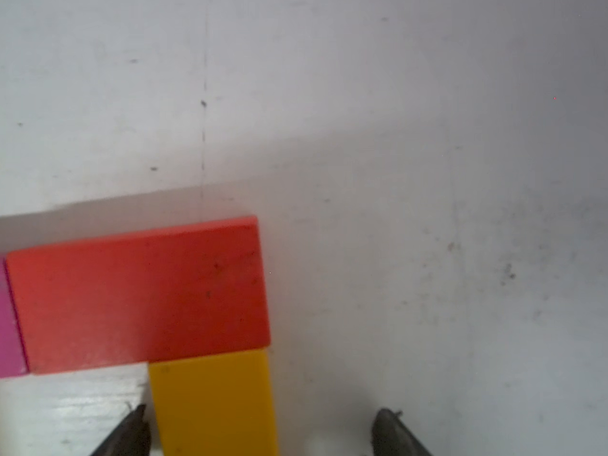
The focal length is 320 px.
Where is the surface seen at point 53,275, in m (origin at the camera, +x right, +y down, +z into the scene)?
(-0.059, 0.010, 0.067)

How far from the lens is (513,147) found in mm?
99

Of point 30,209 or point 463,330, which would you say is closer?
point 30,209

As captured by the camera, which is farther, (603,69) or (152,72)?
(603,69)

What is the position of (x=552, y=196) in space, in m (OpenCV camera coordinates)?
(0.067, -0.008, 0.103)

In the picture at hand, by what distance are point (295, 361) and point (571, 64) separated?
105 mm

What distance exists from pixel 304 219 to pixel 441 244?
39mm

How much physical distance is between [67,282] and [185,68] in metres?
0.058

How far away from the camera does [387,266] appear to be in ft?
0.316

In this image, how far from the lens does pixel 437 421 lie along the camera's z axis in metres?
0.105

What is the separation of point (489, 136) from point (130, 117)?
0.096m

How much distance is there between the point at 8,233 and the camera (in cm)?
7.6

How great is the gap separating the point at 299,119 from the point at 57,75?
0.063 m

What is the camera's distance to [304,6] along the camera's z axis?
8.5 cm

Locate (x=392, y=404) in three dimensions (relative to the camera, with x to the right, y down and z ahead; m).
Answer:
(0.026, 0.050, 0.102)

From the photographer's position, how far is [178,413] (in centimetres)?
7.6

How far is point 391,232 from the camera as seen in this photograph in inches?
3.76

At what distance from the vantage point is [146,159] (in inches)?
3.18

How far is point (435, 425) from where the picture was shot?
0.345 ft

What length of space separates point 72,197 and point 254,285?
0.054 meters

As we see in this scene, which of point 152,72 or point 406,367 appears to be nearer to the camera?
point 152,72
